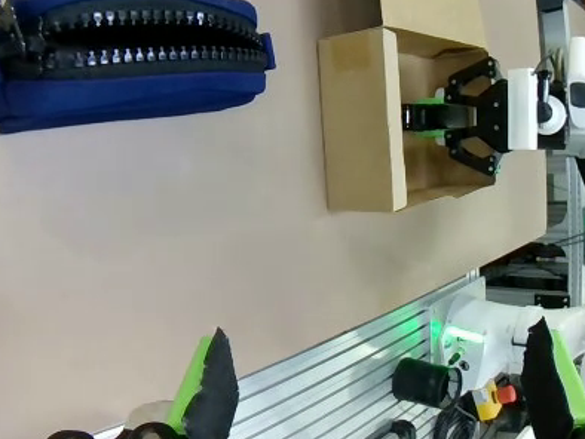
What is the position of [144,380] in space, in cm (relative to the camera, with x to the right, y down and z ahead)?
(-12.4, 13.4, 42.5)

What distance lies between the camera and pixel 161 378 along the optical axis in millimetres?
435

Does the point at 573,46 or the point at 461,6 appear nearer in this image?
the point at 573,46

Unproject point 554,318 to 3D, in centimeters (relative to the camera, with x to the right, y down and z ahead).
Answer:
(48.2, 19.2, 90.9)

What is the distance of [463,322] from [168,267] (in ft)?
2.376

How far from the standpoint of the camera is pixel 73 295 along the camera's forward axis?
0.381 metres

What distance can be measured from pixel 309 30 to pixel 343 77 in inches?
2.55

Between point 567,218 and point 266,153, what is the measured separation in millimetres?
1731

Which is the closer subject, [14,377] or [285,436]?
[14,377]

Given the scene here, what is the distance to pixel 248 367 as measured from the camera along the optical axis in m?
0.503

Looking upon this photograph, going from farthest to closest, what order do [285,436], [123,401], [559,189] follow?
[559,189] → [285,436] → [123,401]

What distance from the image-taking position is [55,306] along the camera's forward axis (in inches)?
14.60

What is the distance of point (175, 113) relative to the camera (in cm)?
42.3

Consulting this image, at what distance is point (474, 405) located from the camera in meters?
1.060

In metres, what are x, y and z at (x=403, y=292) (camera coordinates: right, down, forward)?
(0.141, 0.096, 0.677)

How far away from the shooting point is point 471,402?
1064mm

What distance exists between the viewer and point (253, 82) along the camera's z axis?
1.250ft

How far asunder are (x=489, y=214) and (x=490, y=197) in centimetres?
2.8

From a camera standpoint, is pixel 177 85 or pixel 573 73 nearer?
pixel 177 85

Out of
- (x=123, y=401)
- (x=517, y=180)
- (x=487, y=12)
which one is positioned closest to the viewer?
(x=123, y=401)

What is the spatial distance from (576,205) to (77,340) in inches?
74.68

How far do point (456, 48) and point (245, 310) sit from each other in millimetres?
410

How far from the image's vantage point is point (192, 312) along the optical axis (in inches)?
17.98
